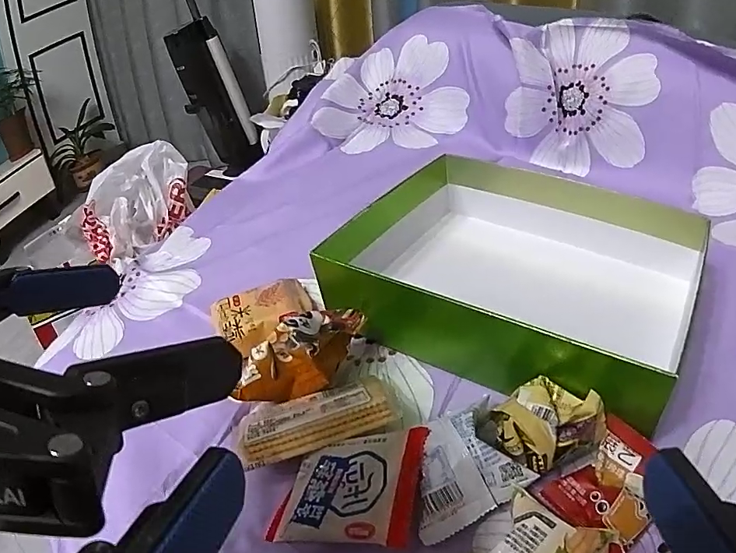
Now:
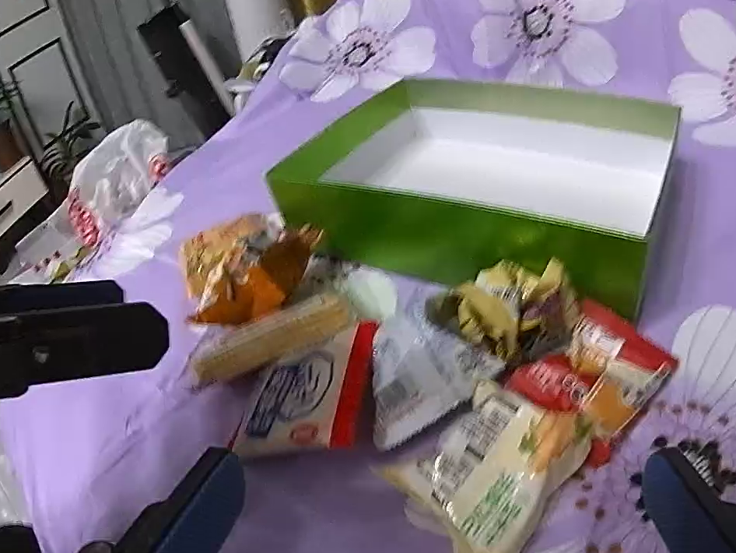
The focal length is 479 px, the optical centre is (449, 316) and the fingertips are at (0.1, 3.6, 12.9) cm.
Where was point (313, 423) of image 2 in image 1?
[368, 522]
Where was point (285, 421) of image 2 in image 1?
[338, 515]
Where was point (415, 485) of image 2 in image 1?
out of view
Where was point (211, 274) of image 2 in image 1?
[254, 350]
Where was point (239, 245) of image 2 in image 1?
[286, 327]
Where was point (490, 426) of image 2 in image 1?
[531, 537]
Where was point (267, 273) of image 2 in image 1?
[313, 359]
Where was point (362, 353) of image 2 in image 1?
[414, 459]
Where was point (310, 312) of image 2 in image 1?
[357, 407]
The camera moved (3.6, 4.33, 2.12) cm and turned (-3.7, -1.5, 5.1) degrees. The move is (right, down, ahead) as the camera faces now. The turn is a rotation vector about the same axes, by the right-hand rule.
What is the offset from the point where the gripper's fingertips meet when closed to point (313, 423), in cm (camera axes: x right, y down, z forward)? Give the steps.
In image 1: (368, 522)
Lens distortion: large, but it has little effect on this depth
With the camera's turn undone = (368, 522) rotated by (3.7, 1.5, -5.1) degrees = (399, 491)
Disparity in x = 399 − 313 = 86 px
Pixels from centre = 399 − 449 = -50 px
Depth = (focal length × move right − pixels from centre × move ahead) ÷ disparity = (479 × 3.6 − (-50) × 2.12) ÷ 86 = (1724.4 − (-106)) ÷ 86 = 1830.4 ÷ 86 = 21.3 cm
Right of the camera ≈ -6.4 cm
Down from the camera ≈ 5.0 cm
From the fingertips = (right, down, depth) − fingertips = (-6.4, 5.0, 21.3) − (0.1, 3.6, 12.9) = (-6.5, 1.4, 8.4) cm
Between the fingers? no
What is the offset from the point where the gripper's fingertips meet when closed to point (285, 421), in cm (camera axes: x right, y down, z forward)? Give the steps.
In image 1: (338, 515)
Lens distortion: large, but it has little effect on this depth
With the camera's turn undone = (338, 515) rotated by (3.7, 1.5, -5.1) degrees = (370, 487)
Disparity in x = 370 − 285 = 85 px
Pixels from centre = 370 − 449 = -79 px
Depth = (focal length × move right − pixels from centre × move ahead) ÷ disparity = (479 × 3.6 − (-79) × 2.12) ÷ 85 = (1724.4 − (-167.48)) ÷ 85 = 1891.88 ÷ 85 = 22.3 cm
Right of the camera ≈ -8.1 cm
Down from the camera ≈ 5.2 cm
From the fingertips = (right, down, depth) − fingertips = (-8.1, 5.2, 22.3) − (0.1, 3.6, 12.9) = (-8.2, 1.6, 9.4) cm
Between the fingers? no
